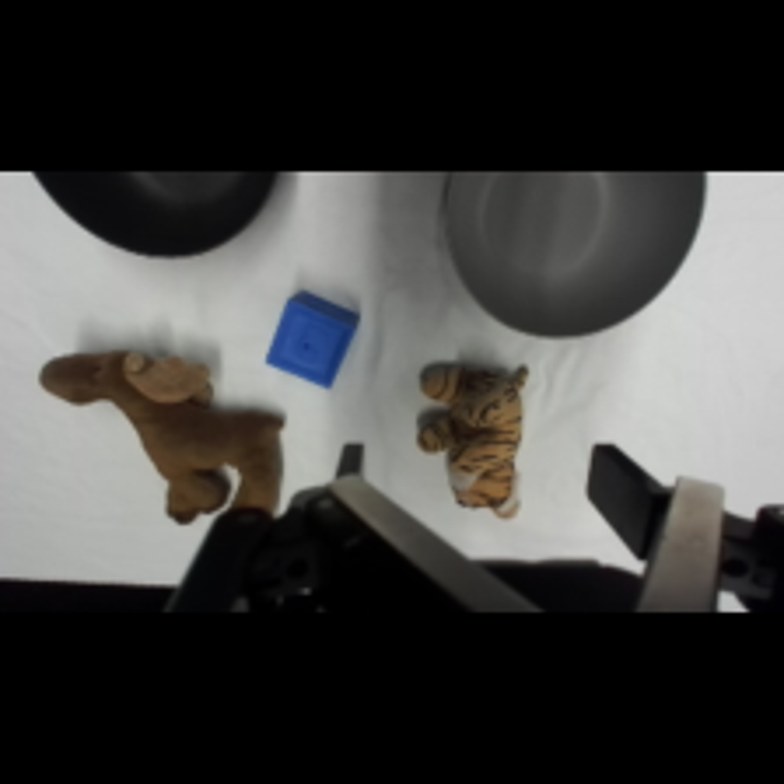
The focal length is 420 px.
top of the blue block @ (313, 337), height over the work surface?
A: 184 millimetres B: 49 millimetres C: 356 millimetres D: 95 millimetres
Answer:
B
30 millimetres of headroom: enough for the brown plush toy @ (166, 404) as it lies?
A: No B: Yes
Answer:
A
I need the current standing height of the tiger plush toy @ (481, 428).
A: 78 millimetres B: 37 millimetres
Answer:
A
